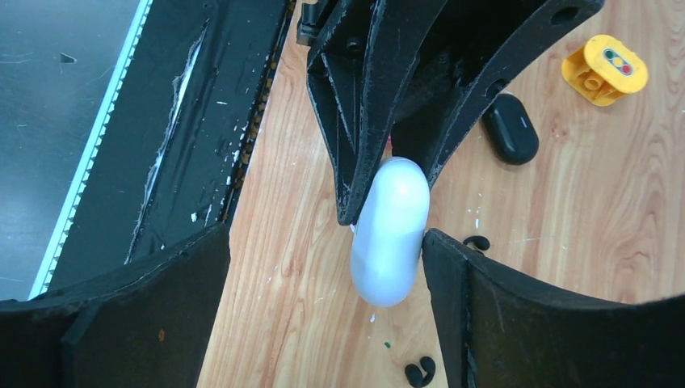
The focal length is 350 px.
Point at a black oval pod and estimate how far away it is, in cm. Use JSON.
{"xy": [510, 129], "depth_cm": 30.2}
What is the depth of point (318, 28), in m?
0.160
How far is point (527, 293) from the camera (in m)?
0.073
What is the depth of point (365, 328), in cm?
29.4
